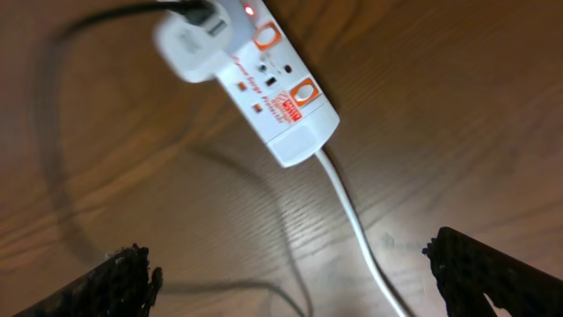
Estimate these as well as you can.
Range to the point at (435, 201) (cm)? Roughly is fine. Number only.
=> 27
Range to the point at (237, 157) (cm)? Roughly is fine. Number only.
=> 29
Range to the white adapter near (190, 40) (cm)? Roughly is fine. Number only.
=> 20
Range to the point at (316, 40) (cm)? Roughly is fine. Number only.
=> 25
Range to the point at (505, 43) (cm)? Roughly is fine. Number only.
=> 23
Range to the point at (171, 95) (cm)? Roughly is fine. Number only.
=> 28
